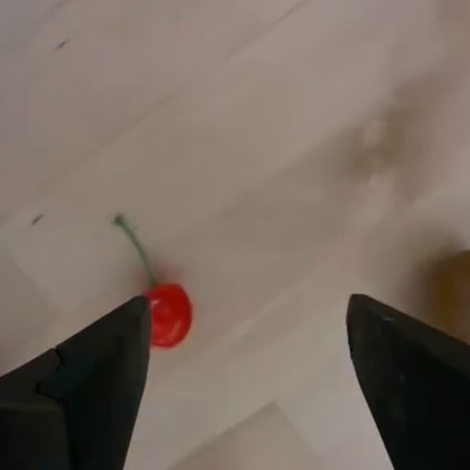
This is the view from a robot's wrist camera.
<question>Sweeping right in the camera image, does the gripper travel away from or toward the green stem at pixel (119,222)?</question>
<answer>away from</answer>
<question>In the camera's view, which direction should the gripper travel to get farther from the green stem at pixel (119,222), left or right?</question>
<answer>right</answer>
